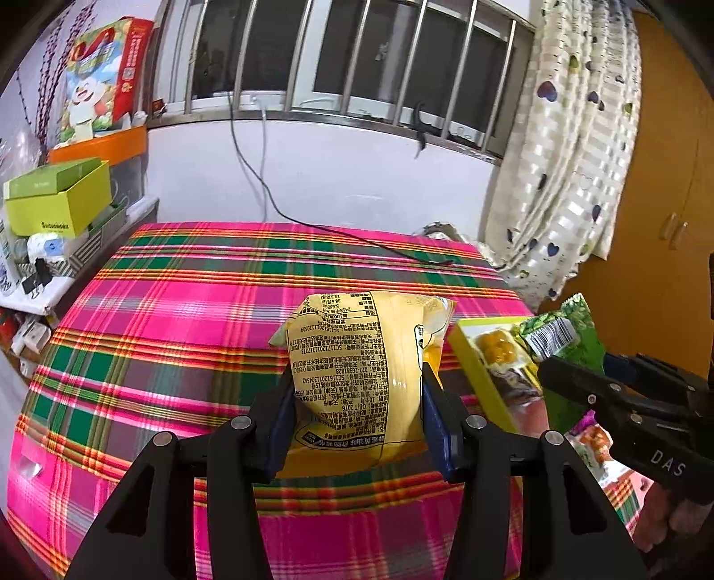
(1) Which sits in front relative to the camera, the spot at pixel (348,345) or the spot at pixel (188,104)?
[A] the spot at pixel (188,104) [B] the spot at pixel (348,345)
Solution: B
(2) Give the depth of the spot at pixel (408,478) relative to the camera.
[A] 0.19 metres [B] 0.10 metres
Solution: A
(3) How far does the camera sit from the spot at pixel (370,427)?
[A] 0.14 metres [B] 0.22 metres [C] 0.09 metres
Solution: C
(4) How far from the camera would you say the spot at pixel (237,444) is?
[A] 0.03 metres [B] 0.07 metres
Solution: B
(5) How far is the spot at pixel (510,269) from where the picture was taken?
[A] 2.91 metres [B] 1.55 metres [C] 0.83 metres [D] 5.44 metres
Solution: C
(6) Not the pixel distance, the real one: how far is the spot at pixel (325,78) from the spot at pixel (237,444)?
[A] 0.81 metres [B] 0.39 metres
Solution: A
